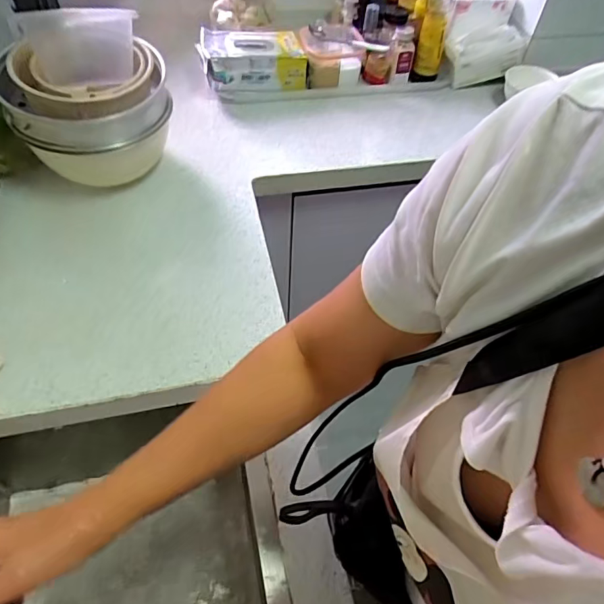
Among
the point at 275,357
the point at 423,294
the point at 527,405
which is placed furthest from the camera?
the point at 275,357

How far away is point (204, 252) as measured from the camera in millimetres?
811

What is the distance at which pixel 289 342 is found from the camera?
15.97 inches

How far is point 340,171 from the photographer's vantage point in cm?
96.7

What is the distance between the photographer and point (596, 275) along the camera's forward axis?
0.684 feet

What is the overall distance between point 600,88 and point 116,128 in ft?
2.394

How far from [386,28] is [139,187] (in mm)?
649

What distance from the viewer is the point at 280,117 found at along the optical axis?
3.597ft

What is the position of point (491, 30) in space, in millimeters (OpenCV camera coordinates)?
(427, -610, 1097)

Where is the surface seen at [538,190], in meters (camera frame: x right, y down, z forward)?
(0.111, -0.052, 0.226)

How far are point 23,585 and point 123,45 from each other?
80.5 cm

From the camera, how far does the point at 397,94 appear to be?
1.116 m

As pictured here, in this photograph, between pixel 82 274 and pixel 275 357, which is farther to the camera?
pixel 82 274

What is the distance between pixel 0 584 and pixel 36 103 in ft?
2.133

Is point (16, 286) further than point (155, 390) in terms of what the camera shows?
Yes

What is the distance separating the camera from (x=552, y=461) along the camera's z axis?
0.235 metres

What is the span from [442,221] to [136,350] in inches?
21.09

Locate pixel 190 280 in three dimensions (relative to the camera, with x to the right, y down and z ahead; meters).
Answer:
(-0.174, -0.033, 0.772)

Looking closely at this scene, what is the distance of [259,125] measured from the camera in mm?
1076

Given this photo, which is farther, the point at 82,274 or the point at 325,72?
the point at 325,72

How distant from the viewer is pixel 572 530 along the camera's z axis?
0.735ft

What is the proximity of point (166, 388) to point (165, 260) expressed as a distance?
230mm

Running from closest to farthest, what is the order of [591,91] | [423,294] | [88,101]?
1. [591,91]
2. [423,294]
3. [88,101]
